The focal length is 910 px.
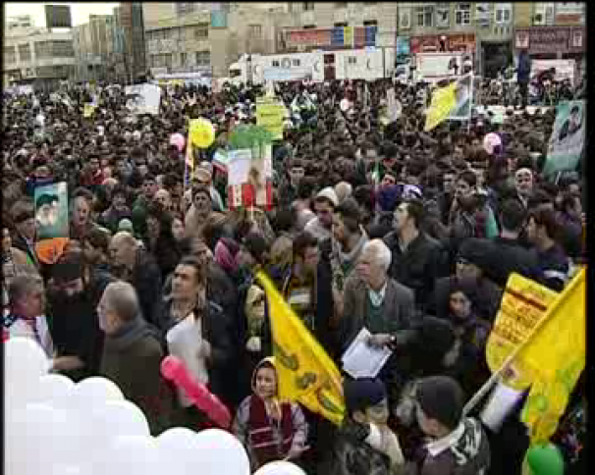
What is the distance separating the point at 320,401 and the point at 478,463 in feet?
2.29

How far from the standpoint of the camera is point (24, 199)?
6.26 metres

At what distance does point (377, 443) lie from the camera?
3111 millimetres

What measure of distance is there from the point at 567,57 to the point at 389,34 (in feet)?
16.9

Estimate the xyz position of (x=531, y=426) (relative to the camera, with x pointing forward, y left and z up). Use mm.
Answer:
(3035, -784, -633)

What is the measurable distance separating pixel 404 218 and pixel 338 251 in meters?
0.45

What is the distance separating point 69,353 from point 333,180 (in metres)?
3.58

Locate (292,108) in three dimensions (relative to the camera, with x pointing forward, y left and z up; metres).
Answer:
(17.38, 0.10, 2.47)

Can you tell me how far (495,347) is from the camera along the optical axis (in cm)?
338

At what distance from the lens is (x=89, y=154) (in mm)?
10555

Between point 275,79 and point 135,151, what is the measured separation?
13484 mm

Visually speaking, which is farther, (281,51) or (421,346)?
(281,51)

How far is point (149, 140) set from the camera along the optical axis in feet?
41.1

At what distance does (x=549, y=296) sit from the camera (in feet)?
10.5

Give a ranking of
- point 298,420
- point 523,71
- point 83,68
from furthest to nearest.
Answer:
point 83,68
point 523,71
point 298,420

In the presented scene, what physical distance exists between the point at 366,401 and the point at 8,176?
6.29 meters

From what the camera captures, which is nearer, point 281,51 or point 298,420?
point 298,420

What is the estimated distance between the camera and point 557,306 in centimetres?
292

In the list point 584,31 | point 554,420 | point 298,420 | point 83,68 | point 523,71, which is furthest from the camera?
point 83,68

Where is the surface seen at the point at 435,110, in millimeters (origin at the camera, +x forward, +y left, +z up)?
(11320, -1722, 1587)

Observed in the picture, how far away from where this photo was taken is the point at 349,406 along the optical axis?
3.18 metres

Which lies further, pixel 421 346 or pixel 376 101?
pixel 376 101

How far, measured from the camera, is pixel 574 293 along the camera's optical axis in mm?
2906
